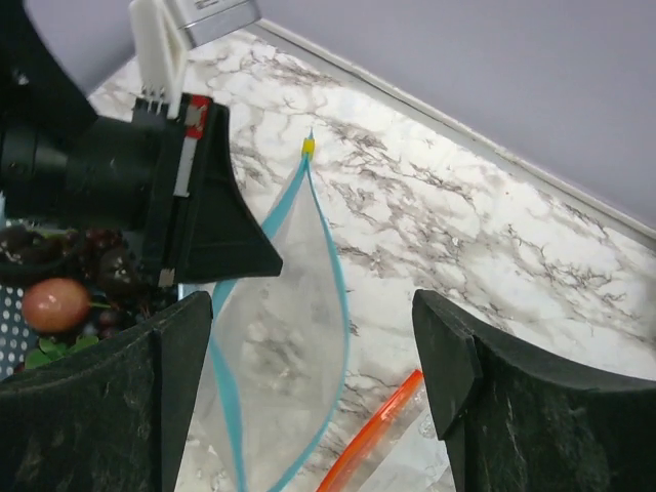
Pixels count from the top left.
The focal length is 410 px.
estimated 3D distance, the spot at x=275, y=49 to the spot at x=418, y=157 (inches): 12.1
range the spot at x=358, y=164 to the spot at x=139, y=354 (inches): 20.8
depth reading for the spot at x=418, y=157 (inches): 23.6
